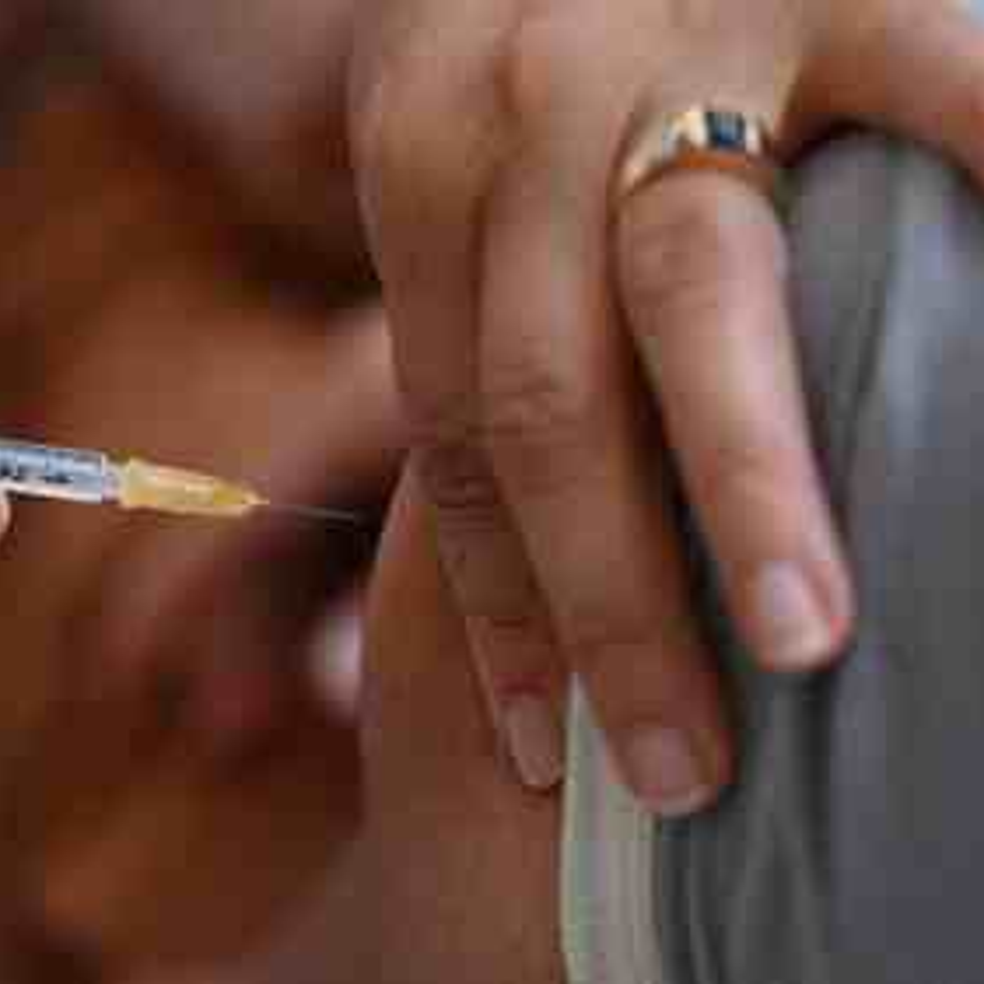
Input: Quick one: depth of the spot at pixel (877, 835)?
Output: Approximately 0.392m
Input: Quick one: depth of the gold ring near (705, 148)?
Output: Approximately 0.405m
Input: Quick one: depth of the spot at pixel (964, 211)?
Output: Approximately 0.393m
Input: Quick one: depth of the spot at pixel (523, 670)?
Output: Approximately 0.445m
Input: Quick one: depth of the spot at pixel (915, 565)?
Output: Approximately 0.384m
